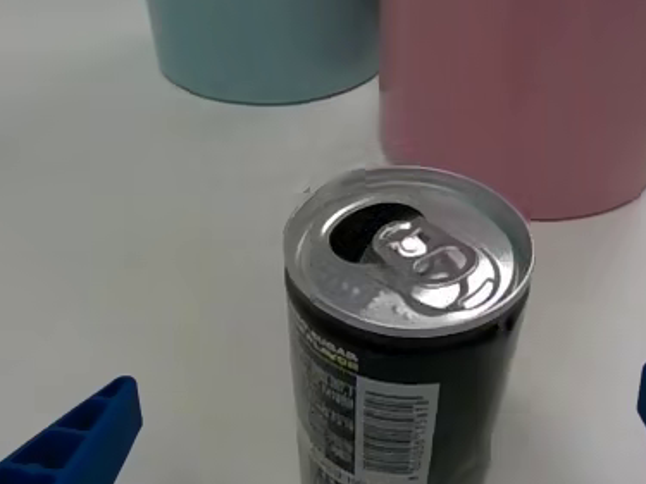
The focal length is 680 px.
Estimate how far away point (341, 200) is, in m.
0.154
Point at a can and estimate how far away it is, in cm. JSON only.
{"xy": [403, 374], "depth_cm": 12.8}
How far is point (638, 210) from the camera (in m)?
0.323
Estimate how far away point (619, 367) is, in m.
0.246
